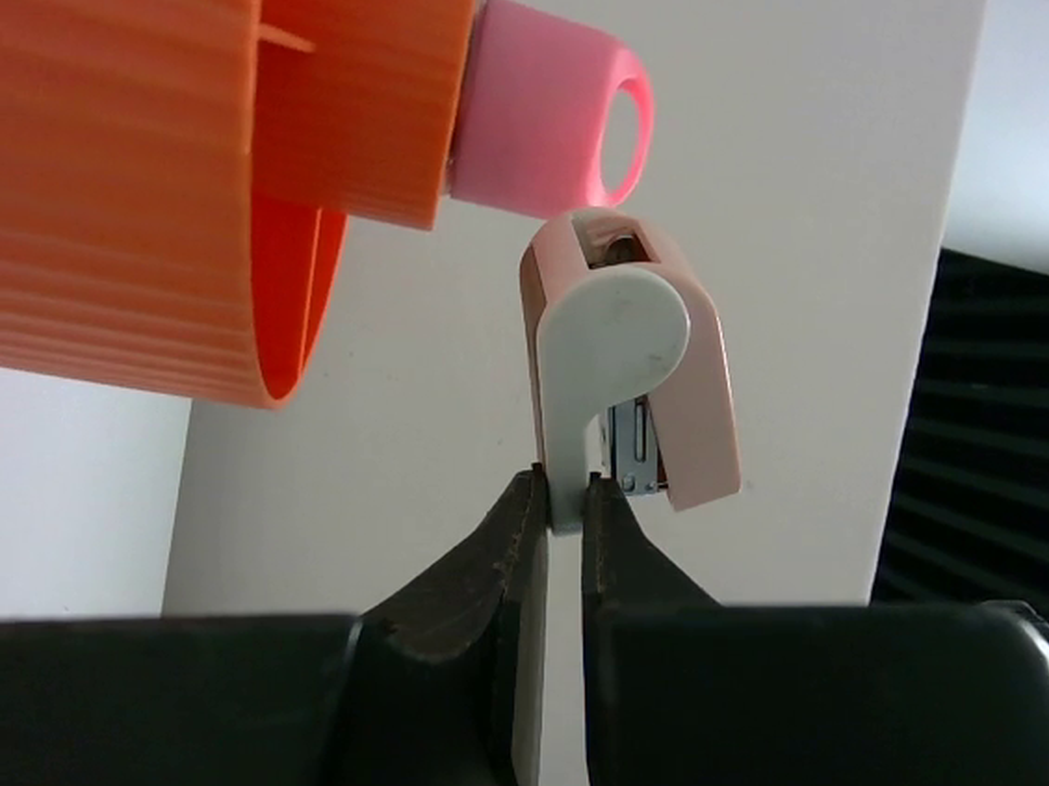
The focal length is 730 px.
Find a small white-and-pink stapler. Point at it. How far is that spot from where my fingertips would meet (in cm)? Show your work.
Where the fingertips would meet: pixel (568, 489), depth ≈ 14.9 cm
Small white-and-pink stapler: pixel (621, 318), depth ≈ 12.1 cm
Ahead = object depth - fingertip depth = 12.1 - 14.9 = -2.8 cm
Right of the fingertips ≈ 1.0 cm
Down from the fingertips ≈ -3.2 cm
Distance = sqrt(ahead^2 + right^2 + down^2) = sqrt((-2.8)^2 + 1.0^2 + (-3.2)^2) = 4.4 cm
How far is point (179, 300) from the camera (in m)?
0.105
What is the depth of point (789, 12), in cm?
59.1
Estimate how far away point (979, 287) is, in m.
2.493
